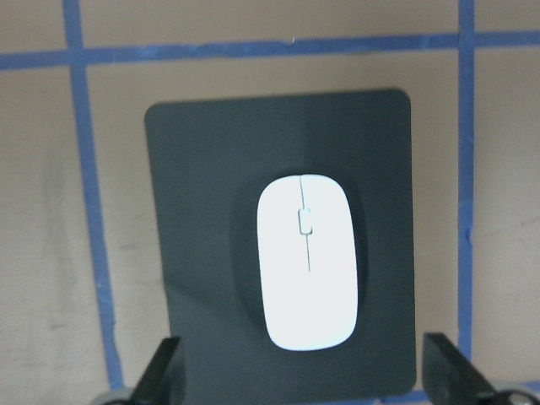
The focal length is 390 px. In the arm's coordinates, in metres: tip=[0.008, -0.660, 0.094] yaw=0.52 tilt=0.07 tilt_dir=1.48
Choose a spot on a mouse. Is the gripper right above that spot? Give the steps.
Mouse: at (306, 245)
Spot straight below the gripper: (287, 292)
Error right in the picture: about 0.011 m
Error up in the picture: about 0.028 m
Picture right, in the arm's axes = (cos(yaw), sin(yaw)) = (cos(0.52), sin(0.52)) = (0.868, 0.497)
Picture up, in the arm's axes = (-sin(yaw), cos(yaw)) = (-0.497, 0.868)
Move = error right * picture right + error up * picture up = 0.011 * (0.868, 0.497) + 0.028 * (-0.497, 0.868) = (-0.004, 0.030) m
Goal = tip + move = (0.008, -0.660) + (-0.004, 0.030) = (0.004, -0.630) m
Distance to move = sqrt((-0.004)^2 + 0.030^2) = 0.030 m
Lined up (within 0.02 m)? 0.030 >= 0.02, so no
